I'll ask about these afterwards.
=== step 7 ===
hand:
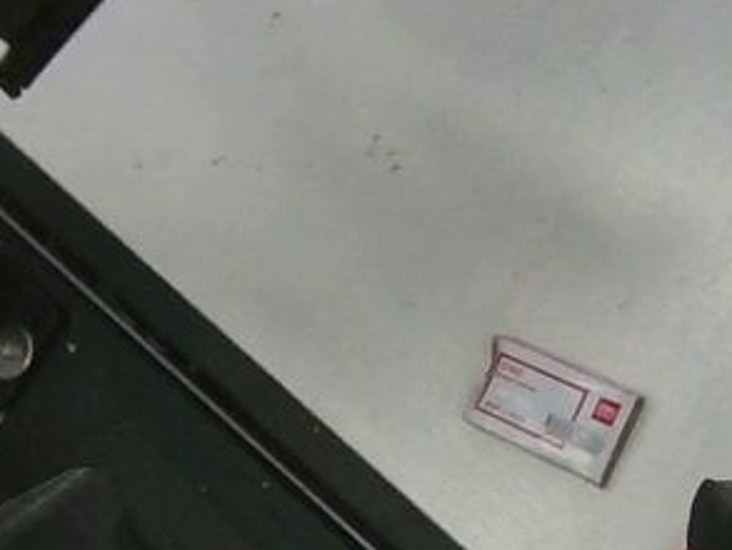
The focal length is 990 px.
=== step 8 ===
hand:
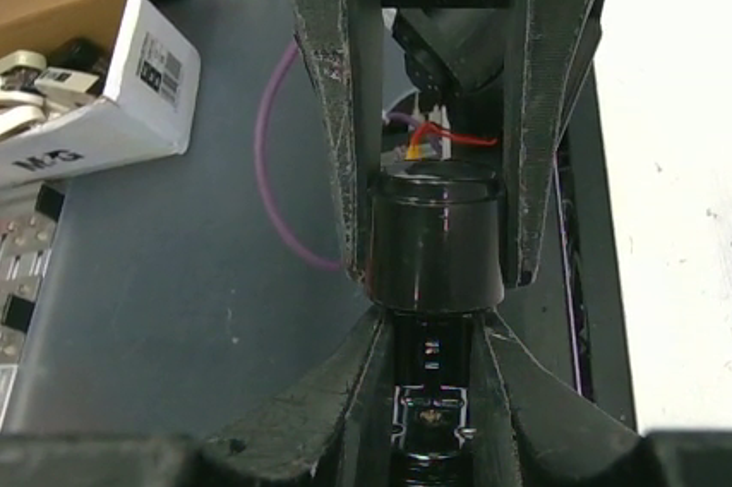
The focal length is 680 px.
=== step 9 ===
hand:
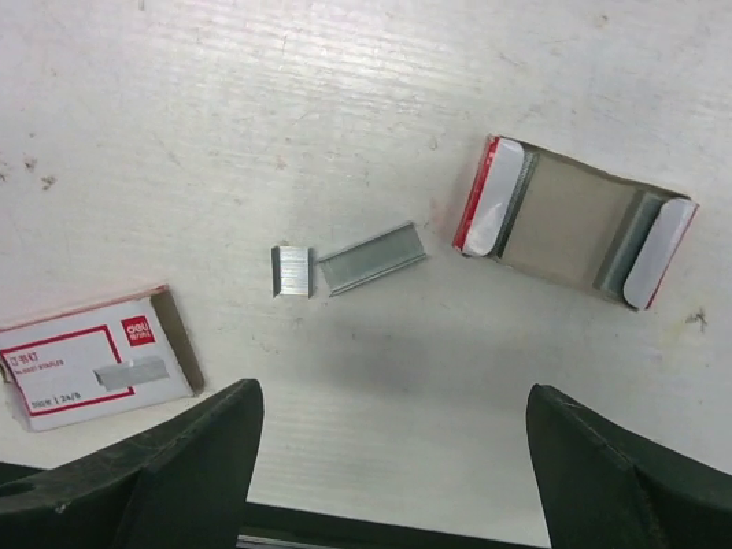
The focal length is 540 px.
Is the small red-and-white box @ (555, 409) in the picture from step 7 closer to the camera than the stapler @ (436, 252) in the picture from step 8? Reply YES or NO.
NO.
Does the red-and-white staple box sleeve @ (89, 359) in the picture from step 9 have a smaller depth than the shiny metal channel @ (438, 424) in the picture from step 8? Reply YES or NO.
NO.
